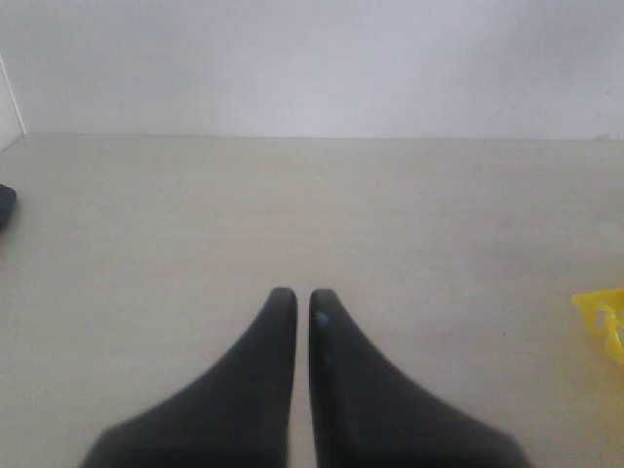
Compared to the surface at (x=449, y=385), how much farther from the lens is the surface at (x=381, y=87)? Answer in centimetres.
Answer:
31.7 cm
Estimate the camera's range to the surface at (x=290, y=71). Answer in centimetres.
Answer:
64.2 cm
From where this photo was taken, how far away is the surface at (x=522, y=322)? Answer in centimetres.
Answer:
37.6 cm
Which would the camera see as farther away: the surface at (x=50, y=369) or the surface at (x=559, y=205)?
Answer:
the surface at (x=559, y=205)
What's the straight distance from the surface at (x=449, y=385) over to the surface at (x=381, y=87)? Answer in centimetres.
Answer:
42.6 cm
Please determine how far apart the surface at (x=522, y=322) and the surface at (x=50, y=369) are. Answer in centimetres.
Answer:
35.7 cm
